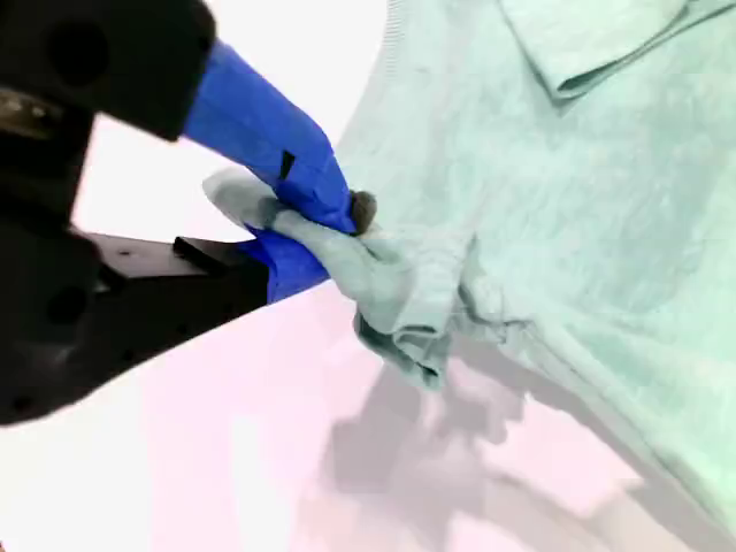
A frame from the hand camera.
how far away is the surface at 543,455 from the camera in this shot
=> 11.4cm
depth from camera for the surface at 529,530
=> 11.5cm
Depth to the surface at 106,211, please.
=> 26.2cm
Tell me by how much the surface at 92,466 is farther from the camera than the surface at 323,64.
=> 9.3cm
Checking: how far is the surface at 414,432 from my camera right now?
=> 13.6cm
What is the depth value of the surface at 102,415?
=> 25.0cm
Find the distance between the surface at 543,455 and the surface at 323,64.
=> 14.5cm
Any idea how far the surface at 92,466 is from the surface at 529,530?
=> 24.8cm
